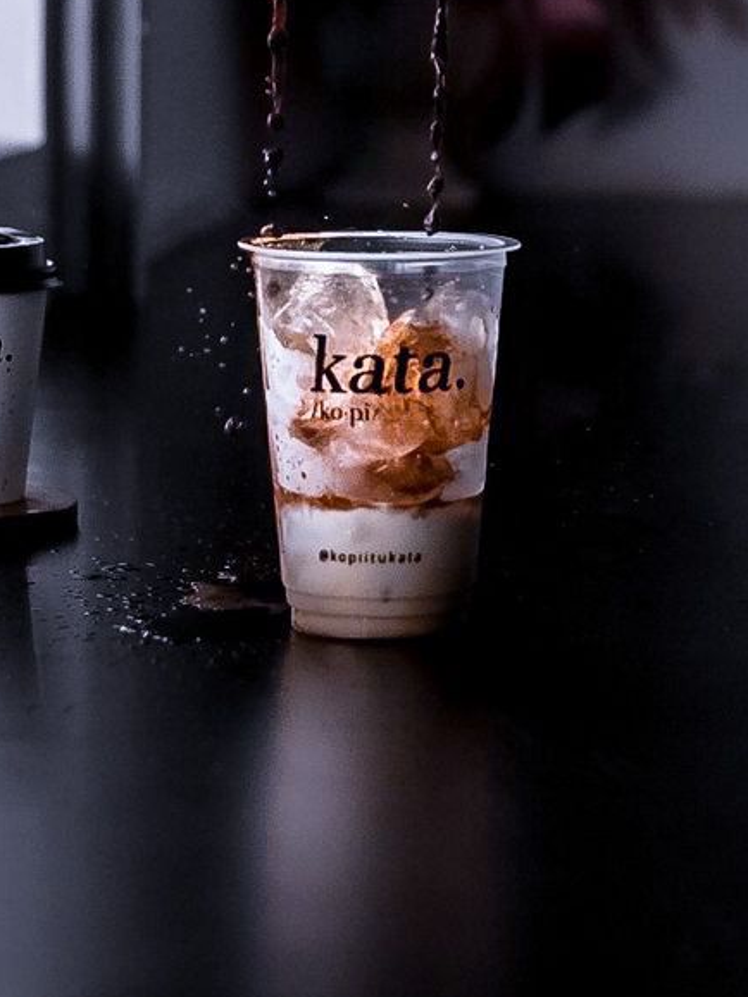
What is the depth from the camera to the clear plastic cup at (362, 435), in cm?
89.5
